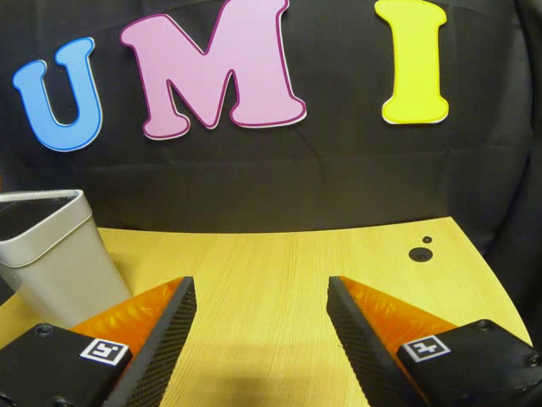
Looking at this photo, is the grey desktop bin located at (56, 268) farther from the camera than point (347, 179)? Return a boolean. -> False
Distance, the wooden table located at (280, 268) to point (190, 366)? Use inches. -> 12.3 inches
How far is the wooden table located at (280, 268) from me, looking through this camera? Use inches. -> 23.7 inches
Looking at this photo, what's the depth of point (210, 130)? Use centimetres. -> 56.0 centimetres
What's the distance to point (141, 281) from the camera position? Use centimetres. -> 58.6 centimetres
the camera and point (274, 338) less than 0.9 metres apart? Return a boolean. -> True
